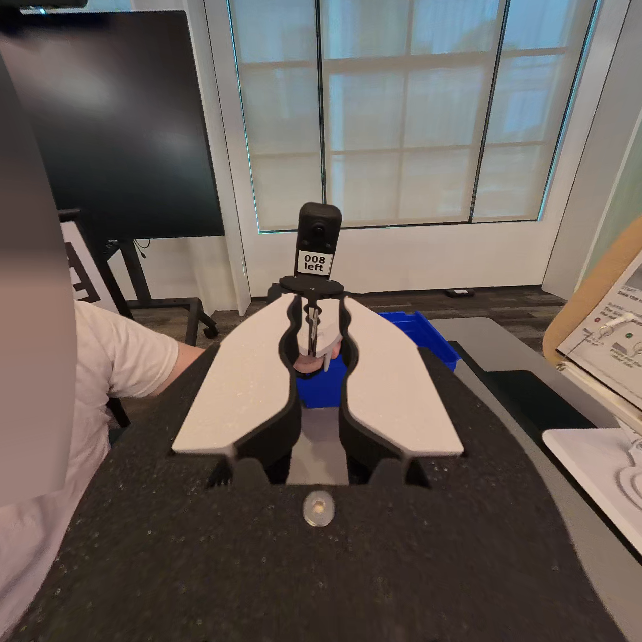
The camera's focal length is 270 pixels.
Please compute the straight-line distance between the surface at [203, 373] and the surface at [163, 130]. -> 1.80 m
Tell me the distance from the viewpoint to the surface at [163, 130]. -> 1.37 m
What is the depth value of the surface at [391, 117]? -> 2.51 m
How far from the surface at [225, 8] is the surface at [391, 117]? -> 1.57 m
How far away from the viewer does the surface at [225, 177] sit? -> 2.45 m
